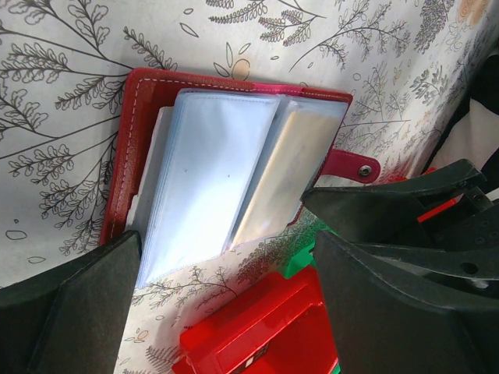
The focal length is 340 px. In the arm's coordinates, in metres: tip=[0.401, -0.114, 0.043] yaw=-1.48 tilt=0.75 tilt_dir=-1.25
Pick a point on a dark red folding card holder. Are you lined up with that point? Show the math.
Dark red folding card holder: at (154, 85)
Going straight down, the gripper lands at: (203, 212)
Offset right in the picture ≈ -0.013 m
Offset up in the picture ≈ 0.065 m
Picture right, in the arm's axes = (cos(yaw), sin(yaw)) = (cos(-1.48), sin(-1.48)) = (0.091, -0.996)
Picture up, in the arm's axes = (-sin(yaw), cos(yaw)) = (0.996, 0.091)
Move = offset right * picture right + offset up * picture up = -0.013 * (0.091, -0.996) + 0.065 * (0.996, 0.091) = (0.064, 0.019) m
Target = tip + move = (0.401, -0.114) + (0.064, 0.019) = (0.465, -0.095) m
Length of the move = sqrt(0.064^2 + 0.019^2) = 0.067 m
Lined up (within 0.02 m)? 0.067 >= 0.02, so no
